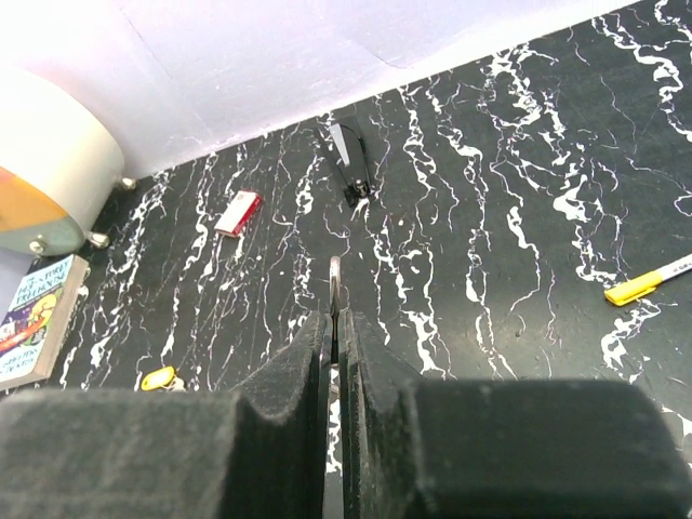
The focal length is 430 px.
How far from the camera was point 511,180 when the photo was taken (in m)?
0.461

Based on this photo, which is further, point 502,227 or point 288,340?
point 288,340

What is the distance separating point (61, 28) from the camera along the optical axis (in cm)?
59.1

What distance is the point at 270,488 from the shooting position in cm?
5.6

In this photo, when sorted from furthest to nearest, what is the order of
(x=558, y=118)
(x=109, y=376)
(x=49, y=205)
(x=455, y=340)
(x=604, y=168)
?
1. (x=49, y=205)
2. (x=109, y=376)
3. (x=558, y=118)
4. (x=604, y=168)
5. (x=455, y=340)

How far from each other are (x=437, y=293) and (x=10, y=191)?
1.915ft

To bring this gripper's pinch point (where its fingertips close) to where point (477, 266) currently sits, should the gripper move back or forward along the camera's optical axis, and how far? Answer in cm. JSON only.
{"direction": "forward", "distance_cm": 27.2}

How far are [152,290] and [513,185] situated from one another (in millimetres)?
489

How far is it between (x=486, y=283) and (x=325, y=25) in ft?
1.379

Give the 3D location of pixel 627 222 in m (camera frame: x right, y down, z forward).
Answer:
(0.258, -0.038, 0.386)

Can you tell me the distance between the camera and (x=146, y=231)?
0.681 meters

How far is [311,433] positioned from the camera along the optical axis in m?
0.087

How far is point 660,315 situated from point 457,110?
0.339 metres

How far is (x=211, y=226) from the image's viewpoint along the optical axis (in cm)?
62.2

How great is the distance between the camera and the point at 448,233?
45.7cm

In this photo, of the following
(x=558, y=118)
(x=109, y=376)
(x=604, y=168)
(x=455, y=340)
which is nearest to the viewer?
(x=455, y=340)

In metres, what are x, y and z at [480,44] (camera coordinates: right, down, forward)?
(0.187, -0.306, 0.591)

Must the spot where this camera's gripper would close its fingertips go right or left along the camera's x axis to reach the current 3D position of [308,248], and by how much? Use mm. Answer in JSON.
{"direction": "left", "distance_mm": 39}

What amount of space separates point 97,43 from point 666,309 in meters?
0.759

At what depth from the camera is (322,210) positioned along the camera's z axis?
550 millimetres

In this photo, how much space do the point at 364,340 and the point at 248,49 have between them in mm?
616

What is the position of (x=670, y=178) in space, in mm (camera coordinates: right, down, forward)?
(302, -79, 392)

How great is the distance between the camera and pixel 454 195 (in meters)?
0.480

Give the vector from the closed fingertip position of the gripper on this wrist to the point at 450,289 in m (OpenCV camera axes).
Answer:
(0.110, 0.008, 0.271)

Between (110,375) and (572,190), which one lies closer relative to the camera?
(572,190)

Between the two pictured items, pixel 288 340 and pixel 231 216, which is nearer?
pixel 288 340

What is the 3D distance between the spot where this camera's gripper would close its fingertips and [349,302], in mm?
310
